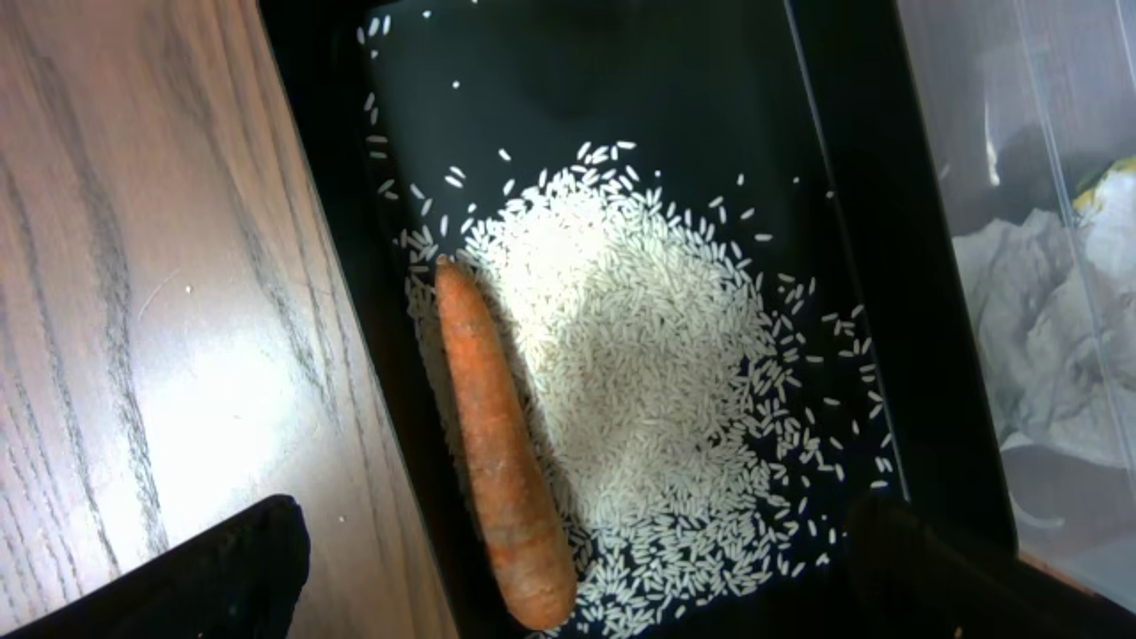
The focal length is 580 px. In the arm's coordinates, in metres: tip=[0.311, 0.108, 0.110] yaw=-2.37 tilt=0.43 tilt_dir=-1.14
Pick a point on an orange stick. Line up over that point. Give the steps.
Orange stick: at (506, 469)
Going straight down, the gripper lands at: (523, 405)
Gap right in the picture ≈ -0.005 m
Gap up in the picture ≈ -0.020 m
Picture right, in the arm's axes = (cos(yaw), sin(yaw)) = (cos(-2.37), sin(-2.37)) = (-0.717, -0.697)
Picture up, in the arm's axes = (-sin(yaw), cos(yaw)) = (0.697, -0.717)
Move = gap right · picture right + gap up · picture up = -0.005 · (-0.717, -0.697) + (-0.020) · (0.697, -0.717) = (-0.010, 0.018) m
New position = tip + move = (0.311, 0.108) + (-0.010, 0.018) = (0.301, 0.126) m
Length of the move = √((-0.010)² + 0.018²) = 0.021 m
Already lined up (within 0.02 m)? 0.021 ≥ 0.02, so no
